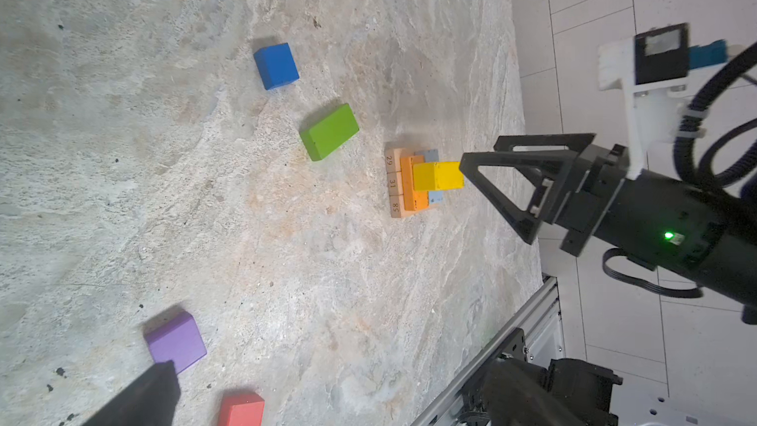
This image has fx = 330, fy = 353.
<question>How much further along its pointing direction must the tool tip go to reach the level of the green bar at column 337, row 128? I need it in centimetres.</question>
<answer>Roughly 25.5cm ahead of the tips.</answer>
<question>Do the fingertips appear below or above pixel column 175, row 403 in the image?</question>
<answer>In the image, the fingertips are above pixel column 175, row 403.</answer>
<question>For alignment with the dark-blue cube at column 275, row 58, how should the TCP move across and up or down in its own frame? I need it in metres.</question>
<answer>It's 0.046m left and 0.053m up in the gripper's frame.</answer>
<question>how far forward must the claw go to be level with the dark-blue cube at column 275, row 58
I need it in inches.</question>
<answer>9.4in more.</answer>
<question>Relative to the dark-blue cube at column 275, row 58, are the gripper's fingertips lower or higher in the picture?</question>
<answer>In the picture, the gripper's fingertips appear lower than the dark-blue cube at column 275, row 58.</answer>
